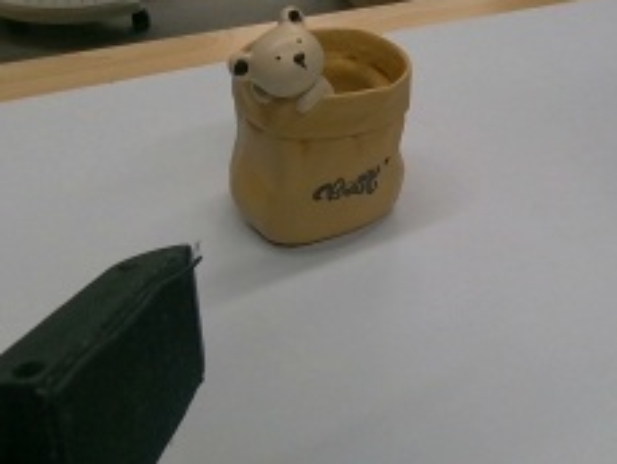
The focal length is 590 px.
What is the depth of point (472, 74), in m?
0.424
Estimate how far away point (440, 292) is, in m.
0.263
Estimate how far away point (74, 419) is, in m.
0.062
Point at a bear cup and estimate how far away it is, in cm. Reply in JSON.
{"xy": [319, 157], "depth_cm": 24.6}
